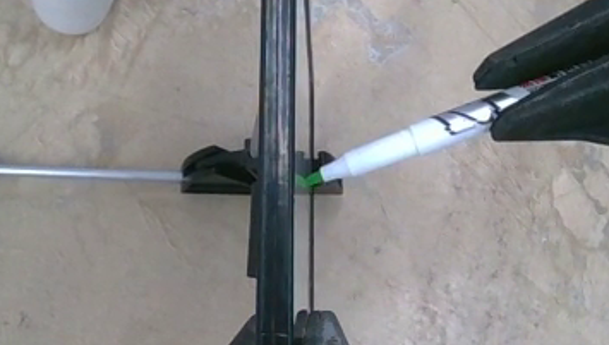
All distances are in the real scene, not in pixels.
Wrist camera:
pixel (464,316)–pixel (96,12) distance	22.2 centimetres
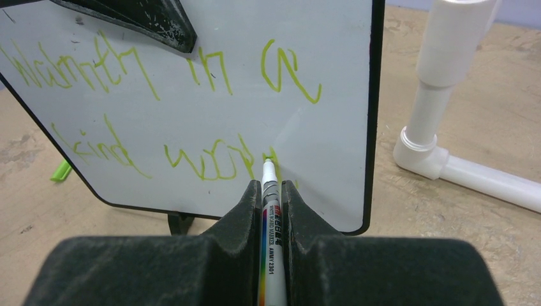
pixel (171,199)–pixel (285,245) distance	20.5 centimetres
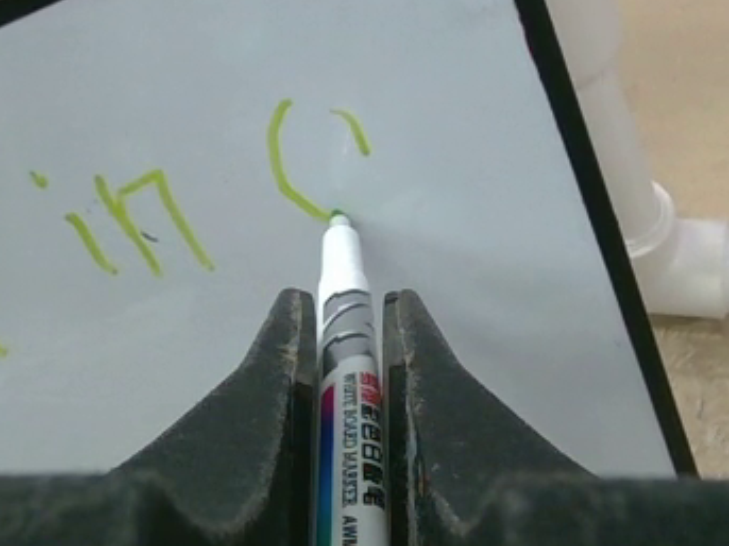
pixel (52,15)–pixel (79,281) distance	6.4 centimetres
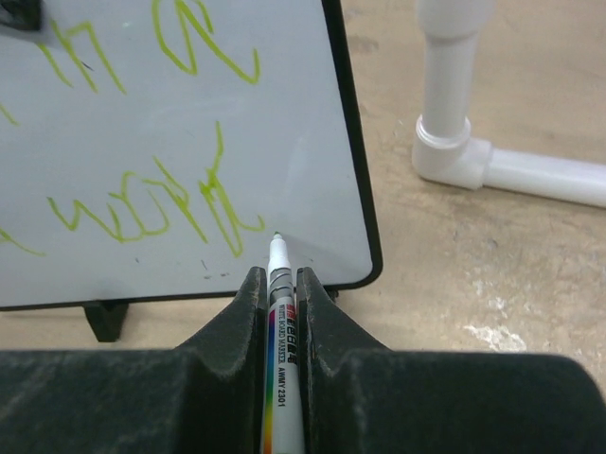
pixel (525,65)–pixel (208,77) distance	29.6 centimetres
